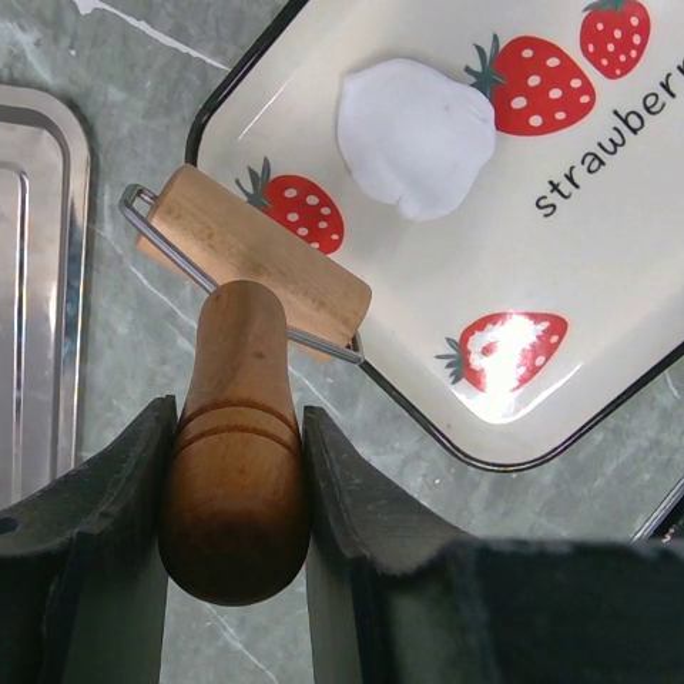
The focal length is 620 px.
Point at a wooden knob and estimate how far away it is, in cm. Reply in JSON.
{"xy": [234, 513], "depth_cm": 8.2}
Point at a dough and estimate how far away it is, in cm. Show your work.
Position in the image: (413, 117)
Opposite edges: (341, 94), (477, 175)
Span in the image = sqrt((477 - 341)**2 + (175 - 94)**2) = 158 px
Actual span ~ 8.2 cm
Depth = focal length * actual span / span in the image = 620 * 8.2 / 158 = 32.2 cm
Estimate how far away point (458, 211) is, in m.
0.324
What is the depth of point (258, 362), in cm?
14.6
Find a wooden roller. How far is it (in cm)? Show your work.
Position in the image: (241, 248)
Opposite edges: (161, 194), (356, 327)
Span in the image = sqrt((356 - 161)**2 + (327 - 194)**2) = 236 px
Actual span ~ 9.2 cm
Depth = focal length * actual span / span in the image = 620 * 9.2 / 236 = 24.2 cm
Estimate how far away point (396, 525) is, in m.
0.082
